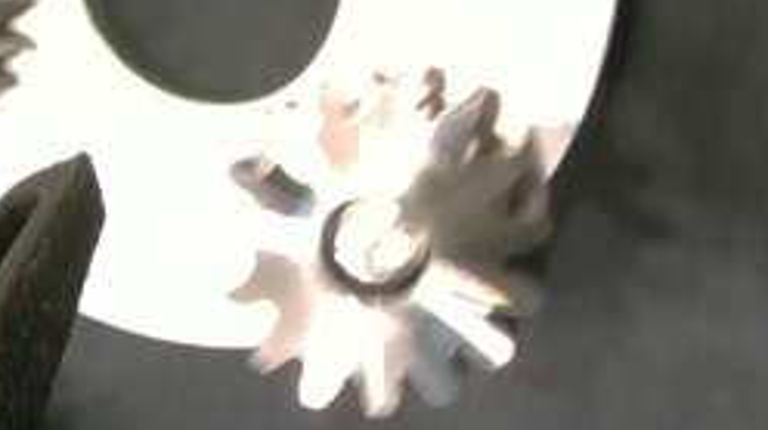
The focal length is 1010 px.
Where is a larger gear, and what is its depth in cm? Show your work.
Pixel: (397, 196)
Endpoints: (261, 245), (537, 245)
Apparent span = 537 - 261 = 276 px
Actual span ≈ 4.0 cm
Depth = focal length × actual span / apparent span = 1010 × 4.0 / 276 = 14.6 cm
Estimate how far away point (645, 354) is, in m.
0.18
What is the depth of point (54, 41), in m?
0.17
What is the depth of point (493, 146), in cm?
14.2
